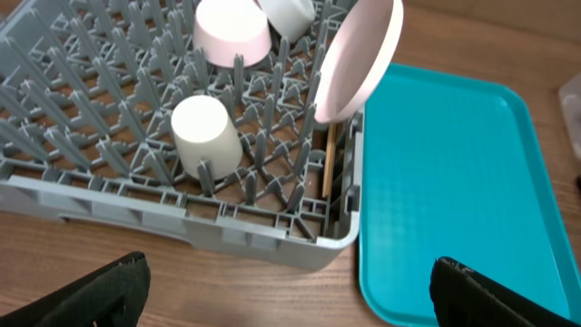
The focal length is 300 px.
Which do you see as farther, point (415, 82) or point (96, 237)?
point (415, 82)

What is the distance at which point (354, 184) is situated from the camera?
1.006 ft

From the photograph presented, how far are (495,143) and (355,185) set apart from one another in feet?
1.095

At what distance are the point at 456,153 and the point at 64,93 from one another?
0.595 m

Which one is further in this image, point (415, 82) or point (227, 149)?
point (415, 82)

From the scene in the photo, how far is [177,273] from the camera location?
0.340 meters

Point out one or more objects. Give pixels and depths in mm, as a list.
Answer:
- plate [358,59]: 399 mm

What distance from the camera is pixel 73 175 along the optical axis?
0.366 meters

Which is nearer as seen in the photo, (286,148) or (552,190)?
(286,148)

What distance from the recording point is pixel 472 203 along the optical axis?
0.431 m

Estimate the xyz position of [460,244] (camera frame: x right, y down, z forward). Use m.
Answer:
(0.231, 0.110, 0.400)

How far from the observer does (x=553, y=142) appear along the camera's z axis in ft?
1.676

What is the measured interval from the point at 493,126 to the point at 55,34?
2.360 ft

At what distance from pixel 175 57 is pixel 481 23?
637mm

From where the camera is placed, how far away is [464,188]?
17.34 inches

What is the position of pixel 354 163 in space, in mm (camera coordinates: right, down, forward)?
(68, -1, 319)

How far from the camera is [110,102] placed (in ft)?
1.383

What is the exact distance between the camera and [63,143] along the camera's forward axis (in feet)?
1.081
